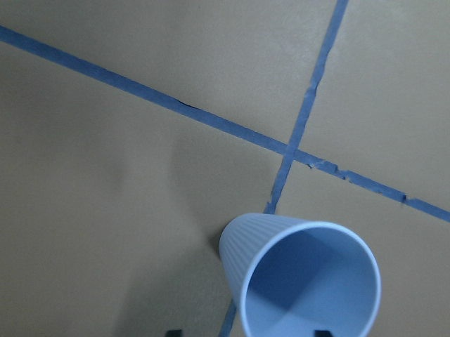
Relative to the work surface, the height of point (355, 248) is 10 cm.
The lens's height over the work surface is 26 cm.
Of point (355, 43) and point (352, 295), point (352, 295) is higher.
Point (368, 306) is 10 cm above the work surface.
